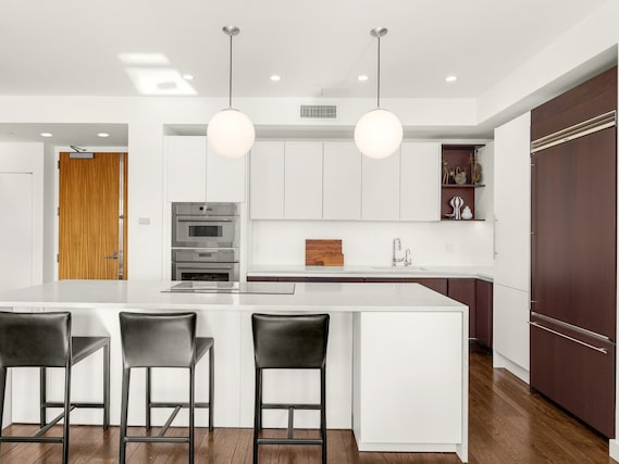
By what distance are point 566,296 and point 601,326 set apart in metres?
0.39

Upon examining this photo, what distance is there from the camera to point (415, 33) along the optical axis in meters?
3.06

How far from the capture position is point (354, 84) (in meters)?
4.06

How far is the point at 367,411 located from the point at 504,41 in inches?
110

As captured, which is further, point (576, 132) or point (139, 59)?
point (139, 59)

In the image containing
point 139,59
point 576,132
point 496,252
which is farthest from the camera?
point 496,252

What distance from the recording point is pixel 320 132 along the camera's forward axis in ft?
15.8

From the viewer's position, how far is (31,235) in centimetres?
541

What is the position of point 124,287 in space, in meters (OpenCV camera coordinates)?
(-1.30, 0.39, 2.95)

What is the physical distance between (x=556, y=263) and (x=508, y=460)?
1.43 metres

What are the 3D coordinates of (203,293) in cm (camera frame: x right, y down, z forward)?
(-68, 40, 273)

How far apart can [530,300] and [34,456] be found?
3.64m

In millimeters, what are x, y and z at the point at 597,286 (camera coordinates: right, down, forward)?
(1792, 339, 2716)

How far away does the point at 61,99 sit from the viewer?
14.4 feet

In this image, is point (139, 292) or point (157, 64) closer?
point (139, 292)

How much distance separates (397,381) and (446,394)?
11.2 inches

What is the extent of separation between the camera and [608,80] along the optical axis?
103 inches

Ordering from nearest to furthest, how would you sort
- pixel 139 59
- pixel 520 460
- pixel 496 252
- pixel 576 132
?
pixel 520 460, pixel 576 132, pixel 139 59, pixel 496 252

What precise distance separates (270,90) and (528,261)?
284 cm

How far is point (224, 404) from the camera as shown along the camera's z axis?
2786 millimetres

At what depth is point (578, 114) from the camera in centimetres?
291

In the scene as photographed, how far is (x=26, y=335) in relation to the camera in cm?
219
